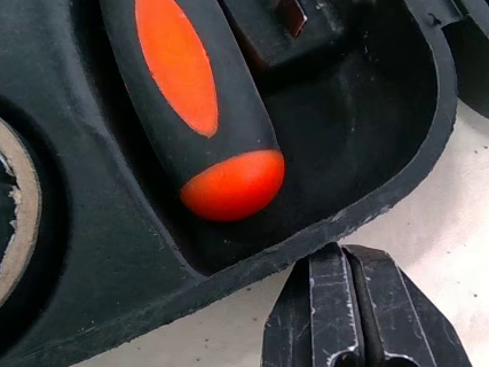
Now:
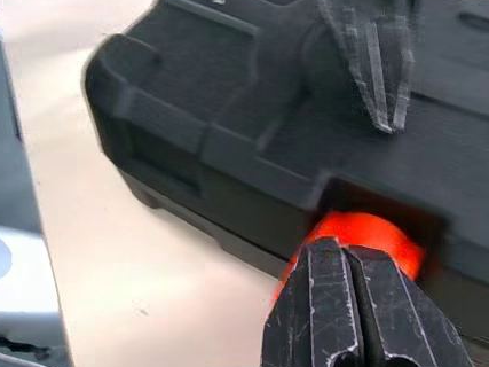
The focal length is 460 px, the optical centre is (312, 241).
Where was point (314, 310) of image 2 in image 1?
on the gripper
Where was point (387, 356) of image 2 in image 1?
on the gripper
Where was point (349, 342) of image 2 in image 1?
on the gripper
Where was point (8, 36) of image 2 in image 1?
out of view
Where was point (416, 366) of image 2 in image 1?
on the gripper
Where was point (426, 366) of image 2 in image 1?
on the gripper
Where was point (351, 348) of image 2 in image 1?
on the gripper
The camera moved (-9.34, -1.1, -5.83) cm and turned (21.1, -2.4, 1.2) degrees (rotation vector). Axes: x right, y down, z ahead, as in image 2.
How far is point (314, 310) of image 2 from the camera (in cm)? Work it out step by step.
Same point in image 1: it moves with the camera, so can't triangulate
Estimated depth: about 6.8 cm
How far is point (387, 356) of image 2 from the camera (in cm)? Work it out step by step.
Same point in image 1: it moves with the camera, so can't triangulate
Estimated depth: about 6.1 cm
